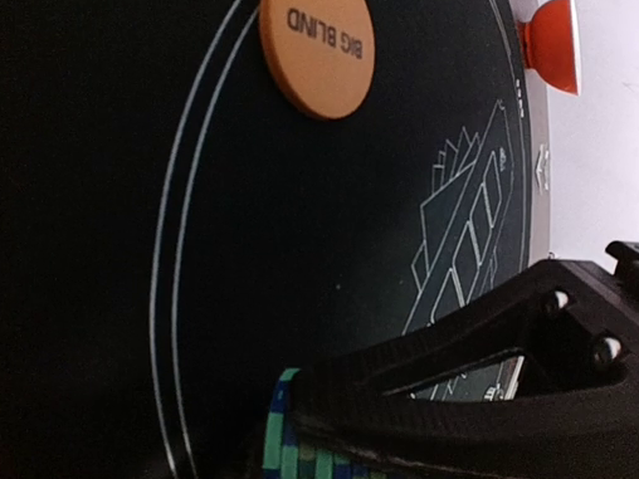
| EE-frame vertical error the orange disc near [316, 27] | 4 inches up |
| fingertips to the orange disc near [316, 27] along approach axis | 2 inches |
